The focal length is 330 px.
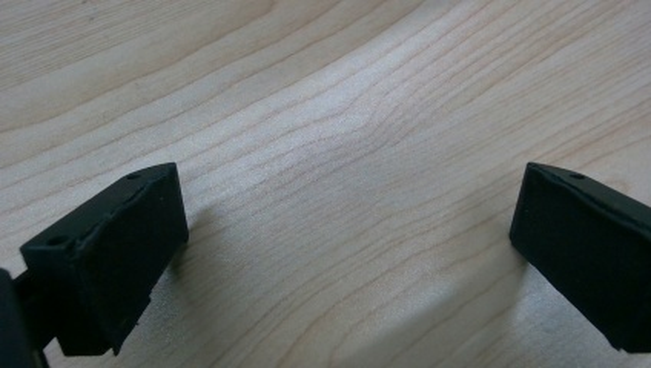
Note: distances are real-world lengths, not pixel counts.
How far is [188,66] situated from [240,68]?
1.9cm

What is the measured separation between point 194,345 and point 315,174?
5.9 cm

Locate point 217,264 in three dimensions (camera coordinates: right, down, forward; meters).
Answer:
(-0.031, 0.023, 0.095)

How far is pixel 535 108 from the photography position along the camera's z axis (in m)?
0.117

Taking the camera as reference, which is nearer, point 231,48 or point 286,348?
point 286,348

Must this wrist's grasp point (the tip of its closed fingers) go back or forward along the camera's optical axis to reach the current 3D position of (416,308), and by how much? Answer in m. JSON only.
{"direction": "back", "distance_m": 0.020}

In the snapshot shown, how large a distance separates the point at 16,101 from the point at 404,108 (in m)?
0.133

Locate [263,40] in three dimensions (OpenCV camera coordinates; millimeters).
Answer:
(-23, -54, 125)

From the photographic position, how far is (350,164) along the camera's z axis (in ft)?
0.351

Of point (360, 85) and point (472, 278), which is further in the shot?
point (360, 85)

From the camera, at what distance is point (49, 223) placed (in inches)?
3.85

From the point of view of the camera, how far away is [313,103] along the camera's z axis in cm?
11.5

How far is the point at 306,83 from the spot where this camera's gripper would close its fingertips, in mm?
42

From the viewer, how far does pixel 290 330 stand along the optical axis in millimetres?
89

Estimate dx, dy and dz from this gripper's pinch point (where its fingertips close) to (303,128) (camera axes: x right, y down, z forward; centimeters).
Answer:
(-1.7, -2.1, 0.0)

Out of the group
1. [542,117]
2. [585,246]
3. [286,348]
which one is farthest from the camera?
[542,117]

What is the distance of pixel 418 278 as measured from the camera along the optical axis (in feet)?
0.311

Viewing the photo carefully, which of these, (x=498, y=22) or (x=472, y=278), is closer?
(x=472, y=278)

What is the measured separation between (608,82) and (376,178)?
0.096 metres

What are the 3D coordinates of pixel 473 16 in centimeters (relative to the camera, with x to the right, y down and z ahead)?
(5.9, -6.7, 13.2)

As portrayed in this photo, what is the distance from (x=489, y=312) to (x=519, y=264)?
17mm

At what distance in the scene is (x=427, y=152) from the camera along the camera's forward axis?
109mm

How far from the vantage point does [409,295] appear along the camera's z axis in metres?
0.093

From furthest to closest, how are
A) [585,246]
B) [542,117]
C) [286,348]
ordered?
[542,117]
[286,348]
[585,246]

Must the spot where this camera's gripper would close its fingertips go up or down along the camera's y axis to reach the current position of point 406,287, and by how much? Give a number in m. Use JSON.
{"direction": "down", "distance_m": 0.027}

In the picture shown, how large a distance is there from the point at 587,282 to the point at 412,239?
0.042 meters

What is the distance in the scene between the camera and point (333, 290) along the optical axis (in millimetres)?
93
